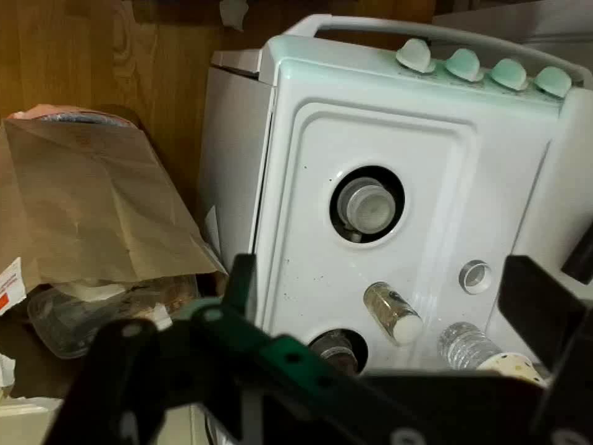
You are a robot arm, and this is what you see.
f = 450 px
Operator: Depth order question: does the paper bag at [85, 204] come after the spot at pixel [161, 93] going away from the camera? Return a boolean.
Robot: False
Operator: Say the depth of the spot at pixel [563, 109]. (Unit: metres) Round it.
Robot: 0.57
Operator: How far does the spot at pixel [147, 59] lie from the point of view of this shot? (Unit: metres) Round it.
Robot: 1.25
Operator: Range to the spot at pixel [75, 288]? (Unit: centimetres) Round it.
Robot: 61
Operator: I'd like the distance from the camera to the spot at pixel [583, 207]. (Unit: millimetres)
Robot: 611
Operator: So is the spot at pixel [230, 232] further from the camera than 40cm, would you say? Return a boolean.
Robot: True
